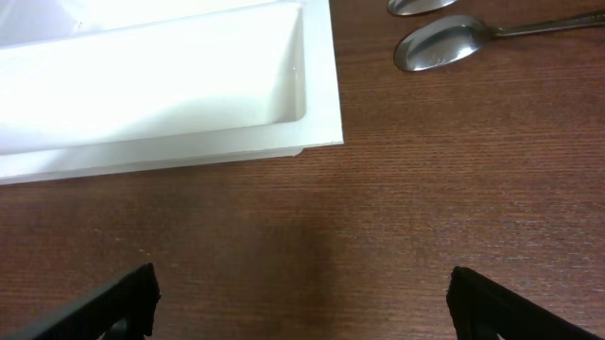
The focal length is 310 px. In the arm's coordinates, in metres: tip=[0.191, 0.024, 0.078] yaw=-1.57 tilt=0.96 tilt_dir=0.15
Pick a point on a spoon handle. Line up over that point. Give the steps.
Spoon handle: at (591, 19)
Spot straight below the gripper: (330, 305)
Gap right in the picture ≈ 0.193 m
Gap up in the picture ≈ 0.184 m
Picture right, in the arm's axes = (cos(yaw), sin(yaw)) = (cos(-1.57), sin(-1.57)) = (0.001, -1.000)
Picture up, in the arm's axes = (-sin(yaw), cos(yaw)) = (1.000, 0.001)
Move = gap right × picture right + gap up × picture up = 0.193 × (0.001, -1.000) + 0.184 × (1.000, 0.001) = (0.184, -0.193) m
Goal = tip + move = (0.191, 0.024) + (0.184, -0.193) = (0.375, -0.169) m
Distance to move = √(0.184² + (-0.193)²) = 0.267 m
Lined up before moving (within 0.02 m)? 0.267 ≥ 0.02, so no
